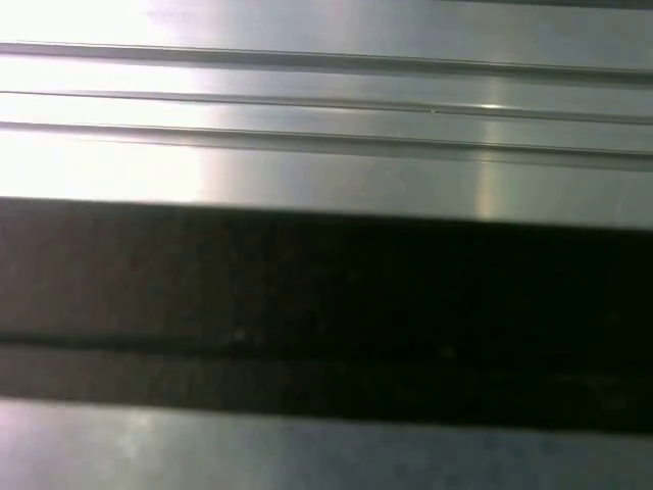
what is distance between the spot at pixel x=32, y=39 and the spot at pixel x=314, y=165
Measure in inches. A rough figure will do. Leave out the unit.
6

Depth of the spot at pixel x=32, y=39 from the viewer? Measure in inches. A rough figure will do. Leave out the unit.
8

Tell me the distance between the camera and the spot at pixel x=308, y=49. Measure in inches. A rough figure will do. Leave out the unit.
8

